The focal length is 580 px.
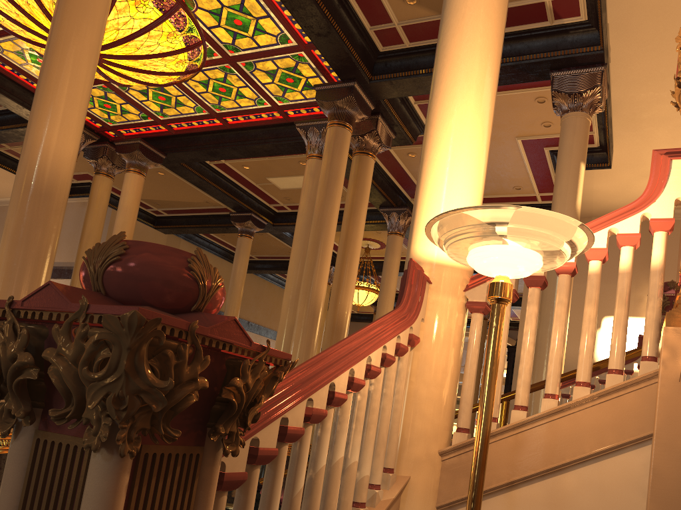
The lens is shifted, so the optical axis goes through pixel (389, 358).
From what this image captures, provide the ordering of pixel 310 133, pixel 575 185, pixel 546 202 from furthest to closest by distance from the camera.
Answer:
pixel 546 202 → pixel 310 133 → pixel 575 185

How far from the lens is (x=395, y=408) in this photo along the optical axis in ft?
8.55

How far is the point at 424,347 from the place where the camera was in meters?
2.73

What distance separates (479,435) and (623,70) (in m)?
7.48

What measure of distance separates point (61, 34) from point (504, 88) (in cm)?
577

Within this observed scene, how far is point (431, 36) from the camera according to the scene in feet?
23.8

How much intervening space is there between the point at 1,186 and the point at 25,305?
1796 centimetres

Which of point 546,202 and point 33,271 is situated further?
point 546,202

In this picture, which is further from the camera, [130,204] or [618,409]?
[130,204]

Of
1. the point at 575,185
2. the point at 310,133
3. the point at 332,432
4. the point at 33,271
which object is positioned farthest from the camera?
the point at 310,133

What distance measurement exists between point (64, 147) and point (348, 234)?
15.6 ft

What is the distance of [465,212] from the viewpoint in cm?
182

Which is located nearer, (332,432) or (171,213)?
(332,432)

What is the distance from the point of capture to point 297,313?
7.78 metres

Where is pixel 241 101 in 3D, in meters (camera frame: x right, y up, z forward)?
(-2.41, 4.15, 9.37)

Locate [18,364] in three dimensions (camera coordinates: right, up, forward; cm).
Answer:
(-66, -1, 104)

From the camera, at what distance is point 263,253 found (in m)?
18.2

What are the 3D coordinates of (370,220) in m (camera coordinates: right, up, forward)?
(-0.40, 3.19, 13.39)

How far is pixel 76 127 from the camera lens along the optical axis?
14.2 ft

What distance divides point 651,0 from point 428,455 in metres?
6.34

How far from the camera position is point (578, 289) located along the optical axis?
1225cm

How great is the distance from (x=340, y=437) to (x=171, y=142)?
1060 centimetres

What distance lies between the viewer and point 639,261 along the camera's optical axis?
1187cm
